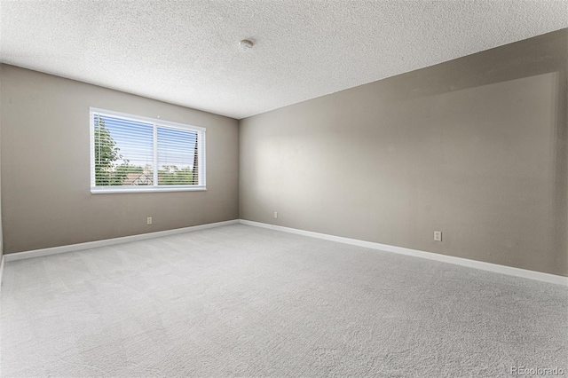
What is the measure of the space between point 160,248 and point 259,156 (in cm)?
274

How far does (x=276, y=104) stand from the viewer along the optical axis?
4742mm

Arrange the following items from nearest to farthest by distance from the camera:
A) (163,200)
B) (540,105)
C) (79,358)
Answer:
(79,358) → (540,105) → (163,200)

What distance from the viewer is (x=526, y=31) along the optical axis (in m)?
2.42

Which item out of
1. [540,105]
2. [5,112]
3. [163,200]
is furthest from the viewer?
[163,200]

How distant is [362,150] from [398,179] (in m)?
0.72

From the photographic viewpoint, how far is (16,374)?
1.27m

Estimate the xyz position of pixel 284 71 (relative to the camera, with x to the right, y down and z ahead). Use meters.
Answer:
(0.01, -1.59, 3.26)

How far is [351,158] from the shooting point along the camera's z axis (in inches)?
156

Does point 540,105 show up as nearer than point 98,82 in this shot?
Yes

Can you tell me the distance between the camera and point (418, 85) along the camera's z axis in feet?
10.7

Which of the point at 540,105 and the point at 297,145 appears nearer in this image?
the point at 540,105

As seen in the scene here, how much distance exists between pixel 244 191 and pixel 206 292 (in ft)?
12.0

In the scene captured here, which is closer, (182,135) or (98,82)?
(98,82)

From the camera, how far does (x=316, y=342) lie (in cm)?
154

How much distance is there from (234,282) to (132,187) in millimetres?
2969

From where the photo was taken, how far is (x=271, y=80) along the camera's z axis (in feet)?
11.7

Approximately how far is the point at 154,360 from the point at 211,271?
139 centimetres

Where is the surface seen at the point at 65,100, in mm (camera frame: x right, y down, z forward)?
(-3145, -1270, 3467)

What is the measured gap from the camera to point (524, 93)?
102 inches

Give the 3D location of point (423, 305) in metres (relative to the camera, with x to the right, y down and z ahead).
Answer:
(1.15, 0.96, 1.99)

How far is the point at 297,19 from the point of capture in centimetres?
221

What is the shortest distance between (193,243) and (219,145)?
243cm
